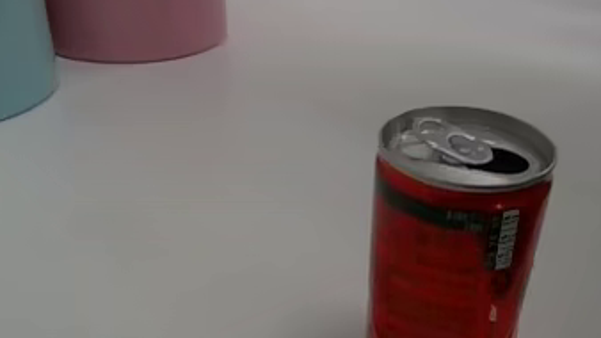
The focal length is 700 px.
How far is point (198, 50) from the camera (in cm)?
55.0
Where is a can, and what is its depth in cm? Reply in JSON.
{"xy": [457, 217], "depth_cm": 19.0}
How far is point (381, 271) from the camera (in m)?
0.215
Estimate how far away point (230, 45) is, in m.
0.571
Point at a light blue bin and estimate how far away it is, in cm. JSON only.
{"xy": [11, 56], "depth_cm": 42.6}
